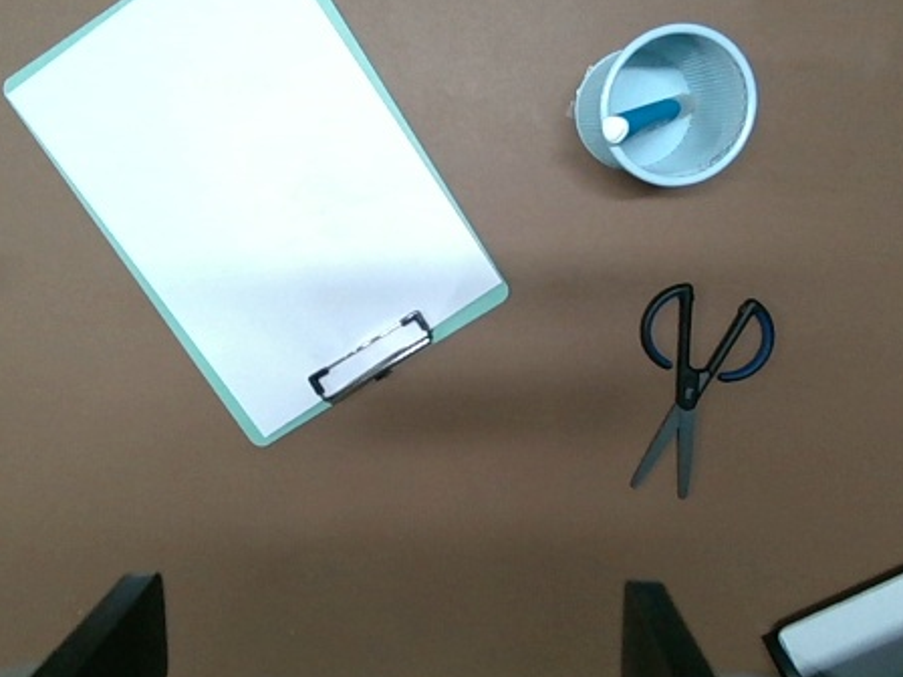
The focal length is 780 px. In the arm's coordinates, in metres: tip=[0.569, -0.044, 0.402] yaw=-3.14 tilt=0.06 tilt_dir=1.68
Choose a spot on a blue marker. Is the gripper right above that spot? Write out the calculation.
Blue marker: at (619, 125)
Spot straight below the gripper: (427, 301)
Error right in the image ~ 0.110 m
Error up in the image ~ 0.114 m
Image right, in the arm's axes = (cos(yaw), sin(yaw)) = (cos(-3.14), sin(-3.14)) = (-1.000, -0.002)
Image up, in the arm's axes = (-sin(yaw), cos(yaw)) = (0.002, -1.000)
Move = error right * image right + error up * image up = 0.110 * (-1.000, -0.002) + 0.114 * (0.002, -1.000) = (-0.110, -0.114) m
Target = tip + move = (0.569, -0.044) + (-0.110, -0.114) = (0.459, -0.158) m
Length of the move = sqrt((-0.110)**2 + (-0.114)**2) = 0.158 m
Lined up (within 0.02 m)? 0.158 >= 0.02, so no
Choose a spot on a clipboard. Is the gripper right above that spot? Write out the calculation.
Clipboard: at (216, 119)
Spot straight below the gripper: (427, 301)
Error right in the image ~ -0.142 m
Error up in the image ~ 0.128 m
Image right, in the arm's axes = (cos(yaw), sin(yaw)) = (cos(-3.14), sin(-3.14)) = (-1.000, -0.002)
Image up, in the arm's axes = (-sin(yaw), cos(yaw)) = (0.002, -1.000)
Move = error right * image right + error up * image up = -0.142 * (-1.000, -0.002) + 0.128 * (0.002, -1.000) = (0.142, -0.128) m
Target = tip + move = (0.569, -0.044) + (0.142, -0.128) = (0.711, -0.172) m
Length of the move = sqrt(0.142**2 + (-0.128)**2) = 0.191 m
Lined up (within 0.02 m)? 0.191 >= 0.02, so no
